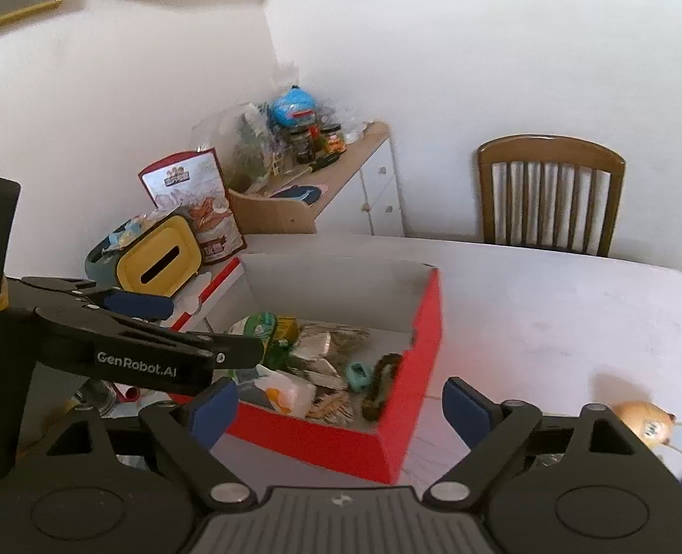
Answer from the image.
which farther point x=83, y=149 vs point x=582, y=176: Point x=582, y=176.
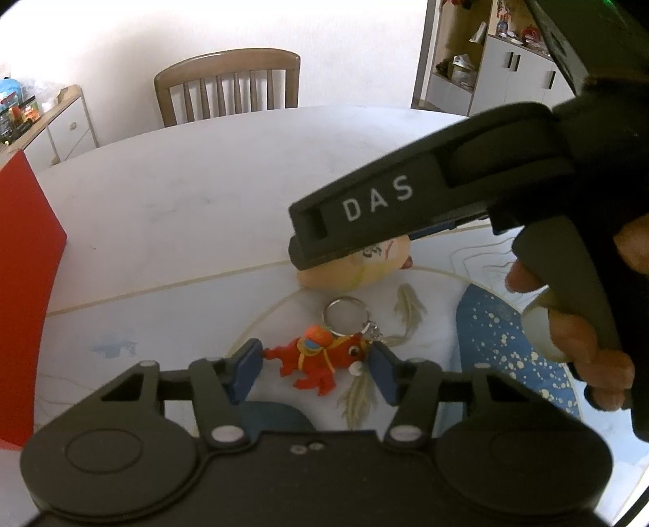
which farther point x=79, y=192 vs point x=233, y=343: Point x=79, y=192.
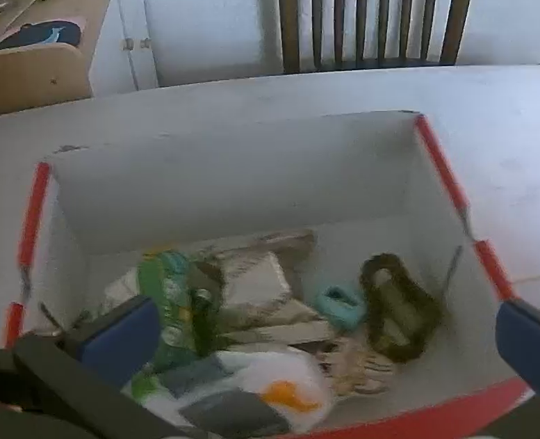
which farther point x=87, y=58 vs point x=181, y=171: Point x=87, y=58.
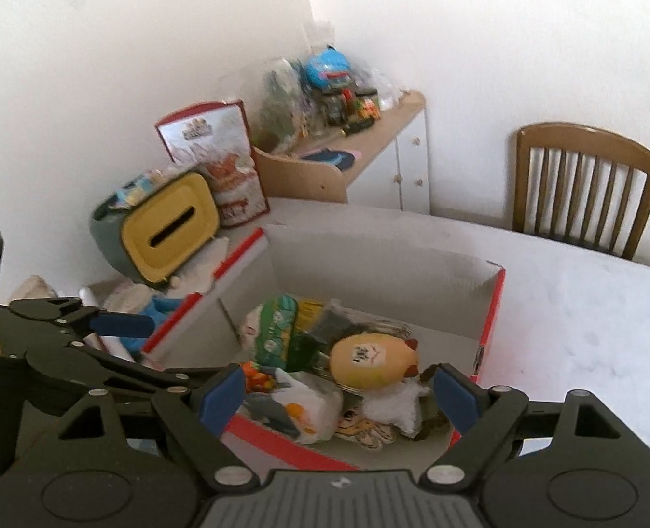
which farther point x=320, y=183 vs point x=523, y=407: Point x=320, y=183.
